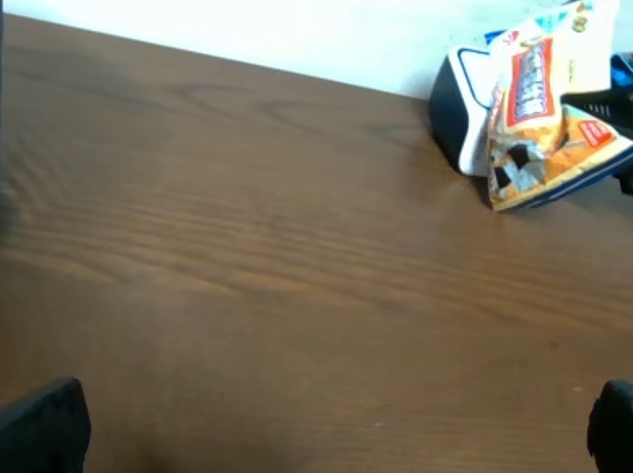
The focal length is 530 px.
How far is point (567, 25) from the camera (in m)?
0.447
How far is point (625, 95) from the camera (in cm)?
43.3
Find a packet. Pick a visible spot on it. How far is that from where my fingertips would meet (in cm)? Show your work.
Where the fingertips would meet: at (330, 409), depth ≈ 9.5 cm
Packet: at (557, 148), depth ≈ 43.9 cm
Forward = object depth − fingertip depth = 43.9 − 9.5 = 34.4 cm
Right of the fingertips ≈ 18.5 cm
Down from the fingertips ≈ -9.6 cm
Distance = √(forward² + right² + down²) = √(34.4² + 18.5² + (-9.6)²) = 40.2 cm
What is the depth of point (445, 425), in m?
0.287
